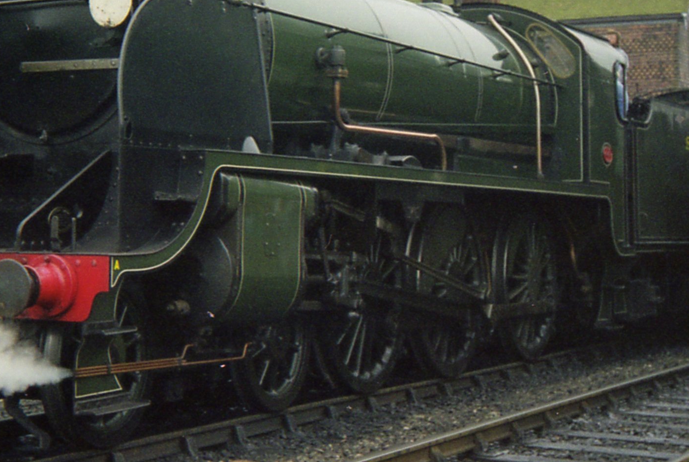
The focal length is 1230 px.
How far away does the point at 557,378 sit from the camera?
32.8 ft

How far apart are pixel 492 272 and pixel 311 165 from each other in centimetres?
326

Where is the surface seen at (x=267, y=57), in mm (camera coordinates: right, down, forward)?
(-436, -981, 6908)

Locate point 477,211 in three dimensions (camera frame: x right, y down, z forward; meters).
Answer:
(0.99, -0.16, 9.35)

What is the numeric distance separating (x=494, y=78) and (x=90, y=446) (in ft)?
16.1

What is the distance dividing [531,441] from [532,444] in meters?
0.11

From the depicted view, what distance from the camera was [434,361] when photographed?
907cm

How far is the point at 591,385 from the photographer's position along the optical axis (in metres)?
9.60

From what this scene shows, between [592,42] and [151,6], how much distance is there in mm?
6531

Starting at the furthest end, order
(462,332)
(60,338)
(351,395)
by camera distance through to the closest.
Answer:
(462,332), (351,395), (60,338)

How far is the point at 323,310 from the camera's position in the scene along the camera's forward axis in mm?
7439

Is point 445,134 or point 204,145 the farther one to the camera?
point 445,134

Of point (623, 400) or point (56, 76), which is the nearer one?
point (56, 76)

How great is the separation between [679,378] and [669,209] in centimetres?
341

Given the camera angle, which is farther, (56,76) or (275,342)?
(275,342)

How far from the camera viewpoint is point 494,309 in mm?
9421

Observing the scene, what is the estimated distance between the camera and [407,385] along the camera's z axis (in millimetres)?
8759

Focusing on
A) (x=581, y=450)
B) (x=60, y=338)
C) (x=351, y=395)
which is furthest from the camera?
(x=351, y=395)

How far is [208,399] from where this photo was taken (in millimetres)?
8179

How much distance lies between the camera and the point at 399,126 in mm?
8407

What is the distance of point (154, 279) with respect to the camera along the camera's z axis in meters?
6.20

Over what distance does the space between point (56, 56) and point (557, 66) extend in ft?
19.3

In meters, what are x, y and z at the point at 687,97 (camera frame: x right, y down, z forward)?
(3.93, -1.55, 14.45)
